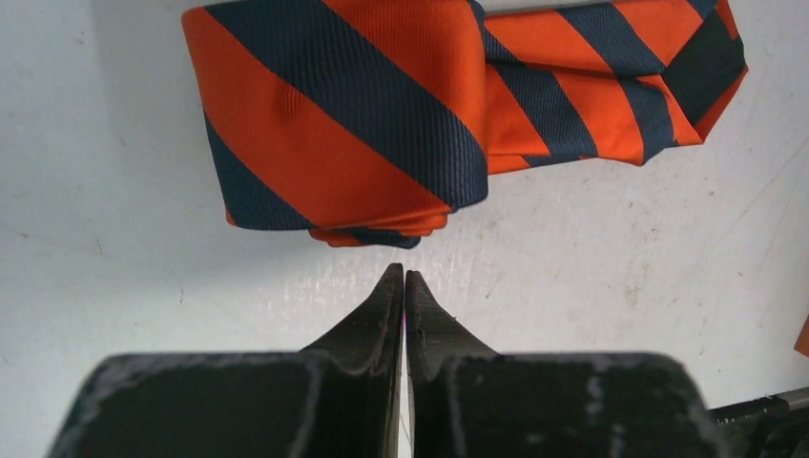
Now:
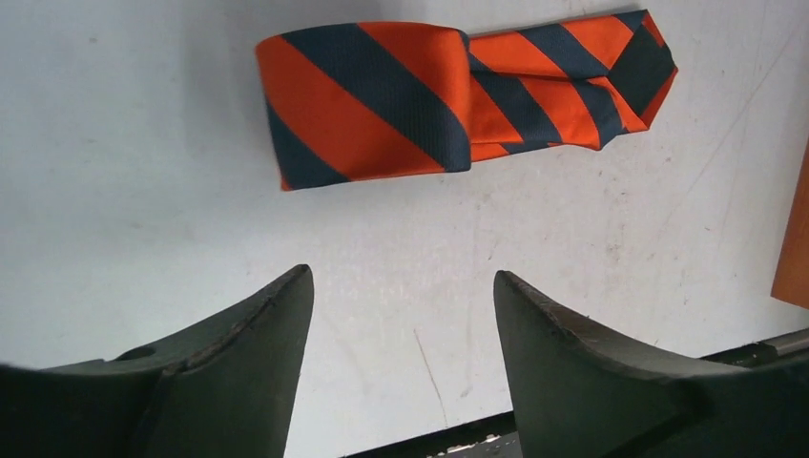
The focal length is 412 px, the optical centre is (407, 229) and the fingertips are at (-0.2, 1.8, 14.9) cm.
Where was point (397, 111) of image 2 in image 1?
[379, 127]
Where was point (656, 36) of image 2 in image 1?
[729, 26]
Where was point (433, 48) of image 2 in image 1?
[432, 27]
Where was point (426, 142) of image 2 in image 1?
[422, 169]
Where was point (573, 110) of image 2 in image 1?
[617, 115]
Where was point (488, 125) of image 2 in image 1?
[509, 132]
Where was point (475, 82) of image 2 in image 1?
[495, 75]
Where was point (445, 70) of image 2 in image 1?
[451, 59]
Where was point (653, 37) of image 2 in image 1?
[725, 27]
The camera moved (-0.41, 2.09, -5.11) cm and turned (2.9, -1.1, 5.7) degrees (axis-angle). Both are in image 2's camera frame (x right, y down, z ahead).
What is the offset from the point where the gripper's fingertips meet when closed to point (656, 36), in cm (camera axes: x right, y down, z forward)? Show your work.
In image 1: (729, 26)
Lens distortion: small
Corrected for the turn = (729, 26) rotated by (-2.9, 1.1, -5.7) degrees = (713, 18)
Parallax in x = 713 - 656 = 57 px
Pixels from centre = 713 - 407 = 306 px
Depth = (focal length * move right - pixels from centre * move ahead) / parallax = (412 * (-0.41) - 306 * (-5.11)) / 57 = (-168.92 - (-1563.66)) / 57 = 1394.74 / 57 = 24.5 cm
Right of the camera ~ 15.1 cm
Down from the camera ~ -11.6 cm
Offset = (right, down, depth) - fingertips = (15.1, -11.6, 24.5) - (-0.2, 1.8, 14.9) = (15.3, -13.4, 9.6) cm
Is that point where the fingertips would close? no
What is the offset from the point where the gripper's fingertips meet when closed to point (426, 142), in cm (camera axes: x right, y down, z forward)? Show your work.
In image 1: (422, 169)
Lens distortion: small
Corrected for the turn = (422, 169) rotated by (-2.9, 1.1, -5.7) degrees = (425, 189)
Parallax in y = 189 - 142 = 47 px
Pixels from centre = 189 - 229 = -40 px
Depth = (focal length * move down - pixels from centre * move ahead) / parallax = (412 * 2.09 - (-40) * (-5.11)) / 47 = (861.08 - 204.4) / 47 = 656.68 / 47 = 14.0 cm
Right of the camera = (x - centre x) * depth / focal length = (426 - 407) * 14.0 / 412 = 0.6 cm
Down from the camera = (y - centre y) * depth / focal length = (142 - 229) * 14.0 / 412 = -3.0 cm
Offset = (right, down, depth) - fingertips = (0.6, -3.0, 14.0) - (-0.2, 1.8, 14.9) = (0.8, -4.8, -0.9) cm
Is that point where the fingertips would close? no
